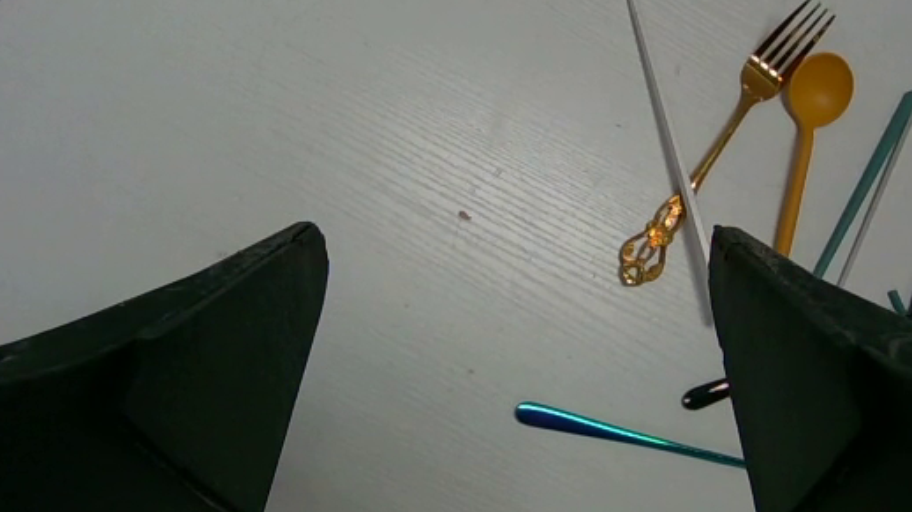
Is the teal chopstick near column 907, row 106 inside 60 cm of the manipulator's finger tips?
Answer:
yes
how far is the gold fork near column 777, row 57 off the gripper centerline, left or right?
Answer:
Probably 14.9 cm to the right.
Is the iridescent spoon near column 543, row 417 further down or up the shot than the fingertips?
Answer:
In the shot, the iridescent spoon near column 543, row 417 appears further down.
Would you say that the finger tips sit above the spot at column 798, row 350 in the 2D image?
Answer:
Yes.
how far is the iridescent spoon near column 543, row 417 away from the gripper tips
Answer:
23.4 cm from the fingertips.
